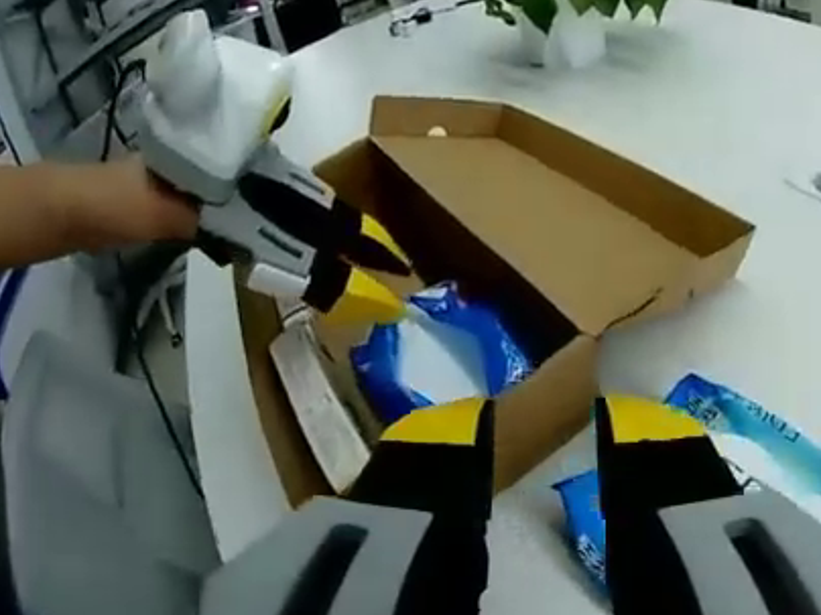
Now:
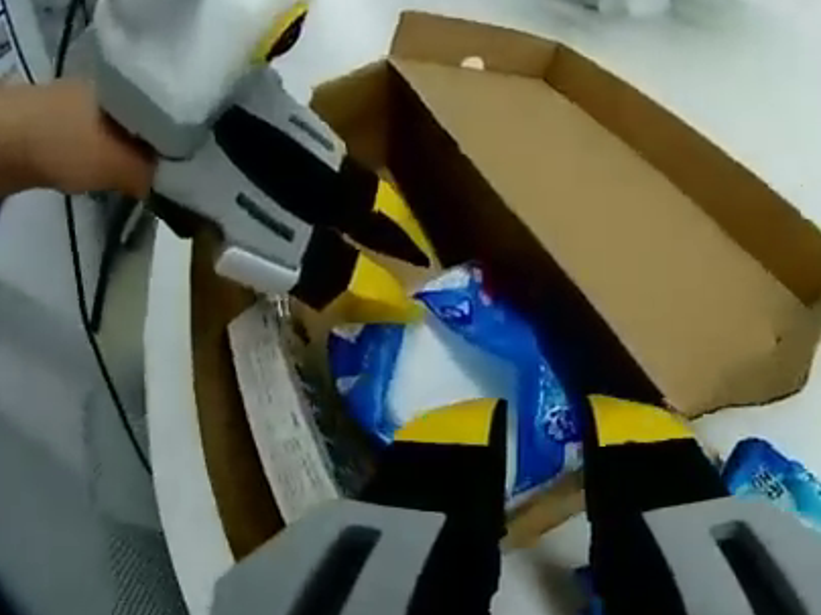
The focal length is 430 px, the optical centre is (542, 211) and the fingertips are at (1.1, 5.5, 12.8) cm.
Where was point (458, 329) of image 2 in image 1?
[440, 319]
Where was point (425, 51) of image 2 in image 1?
[398, 128]
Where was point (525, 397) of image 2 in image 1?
[495, 364]
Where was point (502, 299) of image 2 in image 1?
[475, 302]
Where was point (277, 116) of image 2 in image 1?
[279, 174]
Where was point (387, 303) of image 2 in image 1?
[379, 300]
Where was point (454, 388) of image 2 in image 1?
[442, 368]
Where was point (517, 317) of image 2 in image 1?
[485, 309]
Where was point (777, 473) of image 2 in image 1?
[707, 397]
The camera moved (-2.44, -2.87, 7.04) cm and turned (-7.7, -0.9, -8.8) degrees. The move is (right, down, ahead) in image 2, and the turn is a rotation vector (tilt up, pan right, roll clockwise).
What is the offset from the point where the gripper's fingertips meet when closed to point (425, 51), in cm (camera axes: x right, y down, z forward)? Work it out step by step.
Same point in image 1: (398, 128)
Lens distortion: small
With the camera's turn undone = (398, 128) rotated by (7.7, 0.9, 8.8) degrees = (419, 45)
Shift in x = 419 − 425 = -6 px, too small to triangulate
Estimated depth ≈ 30.3 cm
Right of the camera ≈ -8.9 cm
Down from the camera ≈ -12.2 cm
From the fingertips = (right, down, depth) − fingertips = (-8.9, -12.2, 30.3) − (1.1, 5.5, 12.8) = (-10.0, -17.7, 17.5) cm
Would closing now pinch that exact spot? no
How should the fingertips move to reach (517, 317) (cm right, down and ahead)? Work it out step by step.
Same point in image 1: (485, 309)
Lens distortion: small
With the camera's turn undone = (485, 309) rotated by (7.7, 0.9, 8.8) degrees = (483, 241)
Shift in y = 241 − 317 = -76 px
Pixels from centre = 241 − 211 = 30 px
Depth = (focal length × move down − pixels from centre × move ahead) / shift = (430 × (-2.87) − 30 × 7.04) / (-76) = (-1234.1 − 211.2) / (-76) = -1445.3 / (-76) = 19.0 cm
Right of the camera = (x − centre x) × depth / focal length = (517 − 542) × 19.0 / 430 = -1.1 cm
Down from the camera = (y − centre y) × depth / focal length = (317 − 211) × 19.0 / 430 = 4.7 cm
From the fingertips = (right, down, depth) − fingertips = (-1.1, 4.7, 19.0) − (1.1, 5.5, 12.8) = (-2.2, -0.8, 6.2) cm
Would closing now pinch that exact spot? no
